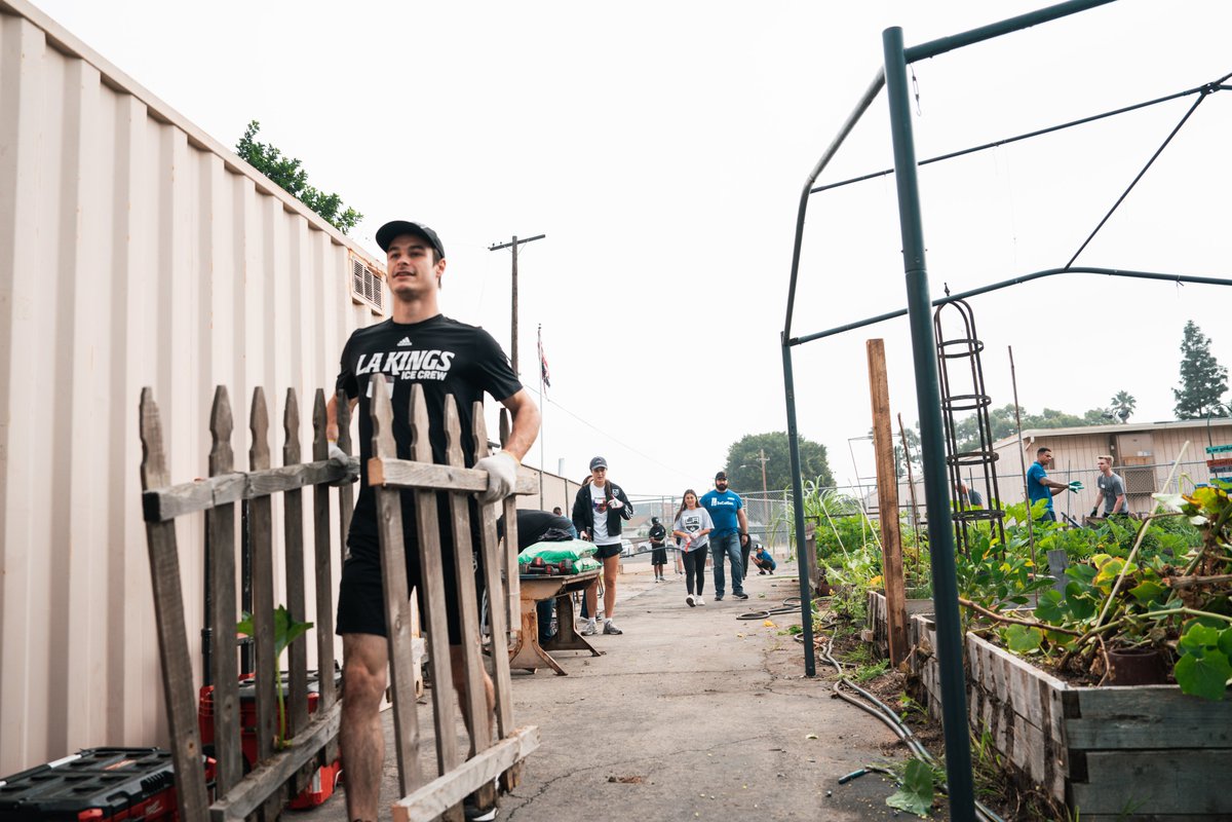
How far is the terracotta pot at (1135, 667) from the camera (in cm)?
253.7
